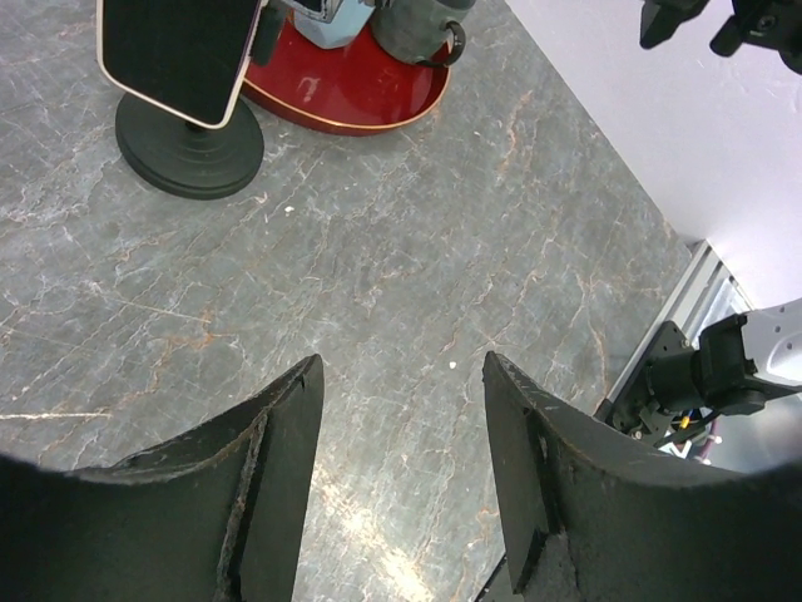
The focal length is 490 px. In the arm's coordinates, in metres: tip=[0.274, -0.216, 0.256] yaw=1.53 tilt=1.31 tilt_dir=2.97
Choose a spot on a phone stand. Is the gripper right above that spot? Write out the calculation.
Phone stand: at (191, 162)
Going straight down, the gripper lands at: (252, 448)
Offset right in the picture ≈ -0.077 m
Offset up in the picture ≈ 0.210 m
Picture right, in the arm's axes = (cos(yaw), sin(yaw)) = (cos(1.53), sin(1.53)) = (0.041, 0.999)
Picture up, in the arm's axes = (-sin(yaw), cos(yaw)) = (-0.999, 0.041)
Move = offset right × picture right + offset up × picture up = -0.077 × (0.041, 0.999) + 0.210 × (-0.999, 0.041) = (-0.213, -0.068) m
Target = tip + move = (0.274, -0.216) + (-0.213, -0.068) = (0.061, -0.284) m
Length of the move = √((-0.213)² + (-0.068)²) = 0.224 m
Lined up (within 0.02 m)? 0.224 ≥ 0.02, so no
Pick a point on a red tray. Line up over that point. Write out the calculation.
Red tray: at (352, 90)
Going straight down, the gripper lands at: (252, 448)
Offset right in the picture ≈ 0.055 m
Offset up in the picture ≈ 0.356 m
Picture right, in the arm's axes = (cos(yaw), sin(yaw)) = (cos(1.53), sin(1.53)) = (0.041, 0.999)
Picture up, in the arm's axes = (-sin(yaw), cos(yaw)) = (-0.999, 0.041)
Move = offset right × picture right + offset up × picture up = 0.055 × (0.041, 0.999) + 0.356 × (-0.999, 0.041) = (-0.353, 0.070) m
Target = tip + move = (0.274, -0.216) + (-0.353, 0.070) = (-0.079, -0.146) m
Length of the move = √((-0.353)² + 0.070²) = 0.360 m
Lined up before the move (within 0.02 m)? 0.360 ≥ 0.02, so no
